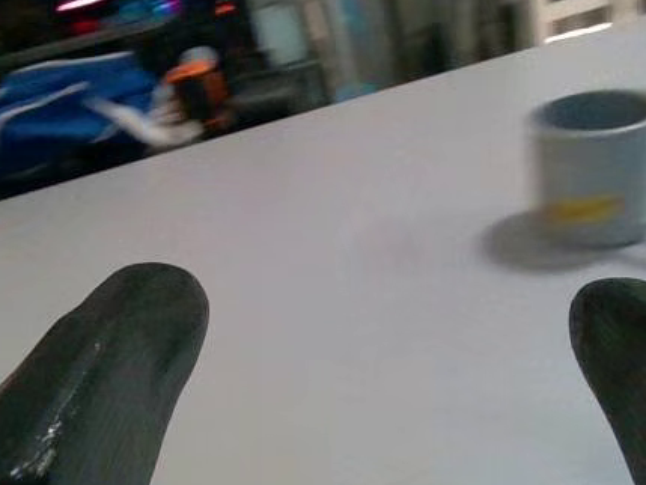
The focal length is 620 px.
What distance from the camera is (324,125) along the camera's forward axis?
2.531ft

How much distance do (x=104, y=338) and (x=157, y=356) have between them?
0.014m

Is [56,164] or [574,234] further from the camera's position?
[56,164]

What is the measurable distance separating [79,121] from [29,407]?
0.864 m

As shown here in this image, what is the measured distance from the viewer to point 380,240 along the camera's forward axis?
0.449 meters

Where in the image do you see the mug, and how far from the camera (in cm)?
[601, 166], 34.0 cm

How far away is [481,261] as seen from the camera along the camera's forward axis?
39.5cm

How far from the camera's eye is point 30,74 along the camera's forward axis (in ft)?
2.861

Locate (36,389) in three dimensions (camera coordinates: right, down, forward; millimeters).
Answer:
(-30, 15, 65)

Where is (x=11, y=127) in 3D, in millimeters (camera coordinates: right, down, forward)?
(-418, -154, 834)

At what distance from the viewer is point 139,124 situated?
86.2cm

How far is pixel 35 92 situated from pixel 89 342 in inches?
34.92

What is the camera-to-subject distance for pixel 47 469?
59 mm

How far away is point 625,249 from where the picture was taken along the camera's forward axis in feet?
1.202

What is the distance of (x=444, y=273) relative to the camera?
0.393 m

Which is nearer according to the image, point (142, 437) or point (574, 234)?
point (142, 437)

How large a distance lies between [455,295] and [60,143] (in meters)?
0.676

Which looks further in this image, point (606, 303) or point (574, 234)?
point (574, 234)
